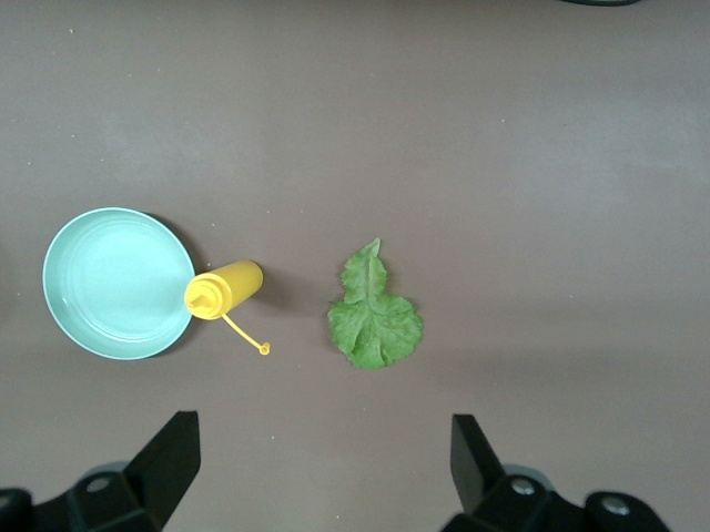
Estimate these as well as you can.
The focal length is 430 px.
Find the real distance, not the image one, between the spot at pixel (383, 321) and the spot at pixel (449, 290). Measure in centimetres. 9.6 centimetres
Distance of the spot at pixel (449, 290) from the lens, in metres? 0.562 metres
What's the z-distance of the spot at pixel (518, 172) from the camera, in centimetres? 53.9 centimetres
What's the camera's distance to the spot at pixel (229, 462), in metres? 0.606 metres
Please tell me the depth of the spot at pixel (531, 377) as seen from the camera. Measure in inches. 22.7 inches
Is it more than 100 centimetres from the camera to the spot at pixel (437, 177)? No
